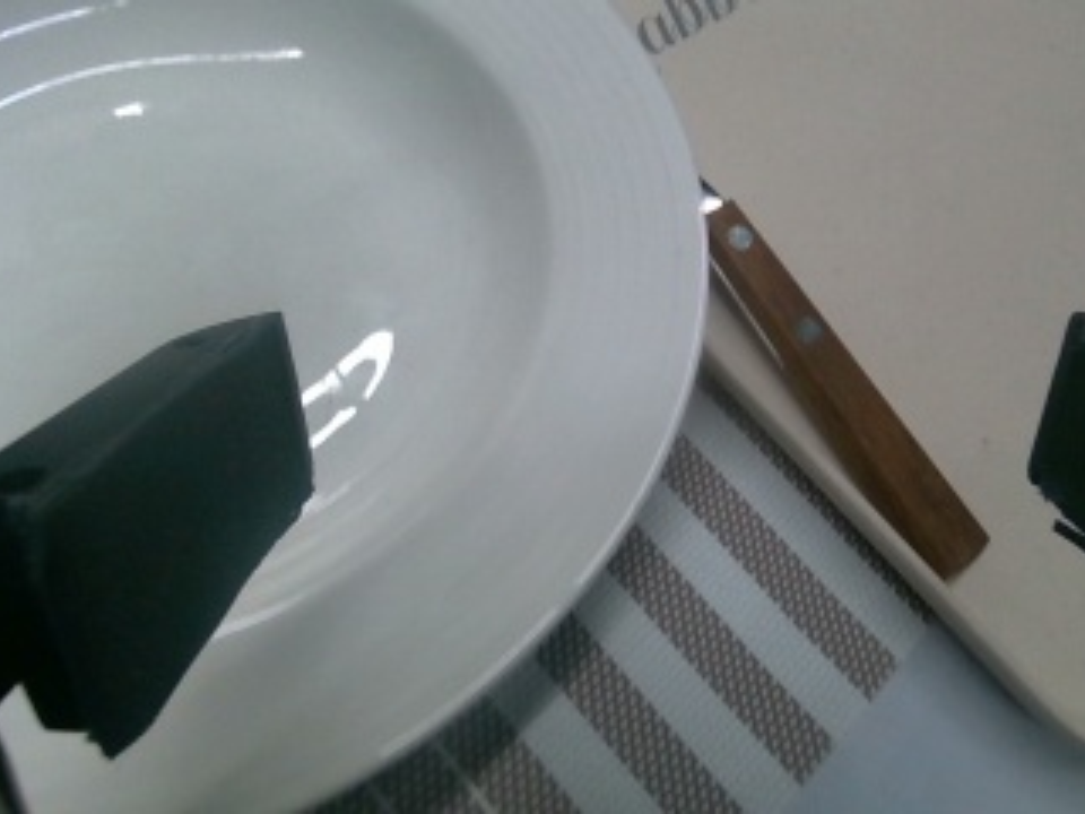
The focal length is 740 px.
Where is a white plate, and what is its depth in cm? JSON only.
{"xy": [395, 167], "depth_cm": 17.3}
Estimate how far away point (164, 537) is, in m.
0.07
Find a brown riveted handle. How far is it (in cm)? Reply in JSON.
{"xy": [893, 469], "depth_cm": 16.1}
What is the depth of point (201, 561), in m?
0.07
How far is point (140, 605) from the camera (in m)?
0.06
